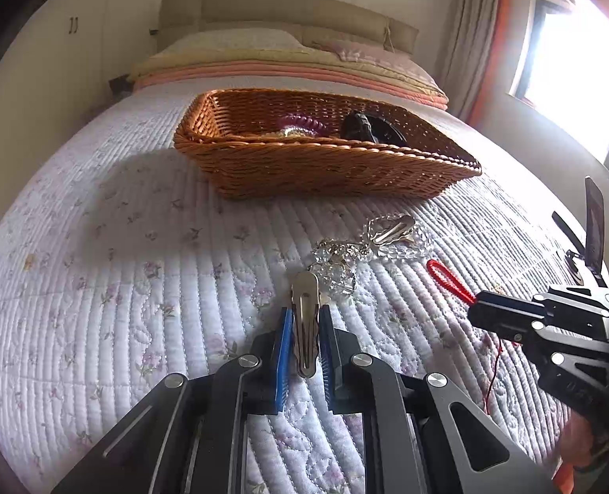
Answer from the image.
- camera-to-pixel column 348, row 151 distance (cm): 15
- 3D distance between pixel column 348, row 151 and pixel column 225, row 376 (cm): 14
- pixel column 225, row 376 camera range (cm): 7
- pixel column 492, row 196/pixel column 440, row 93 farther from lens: pixel column 440, row 93
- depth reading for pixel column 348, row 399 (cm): 7
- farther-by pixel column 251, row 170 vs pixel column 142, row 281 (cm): 3
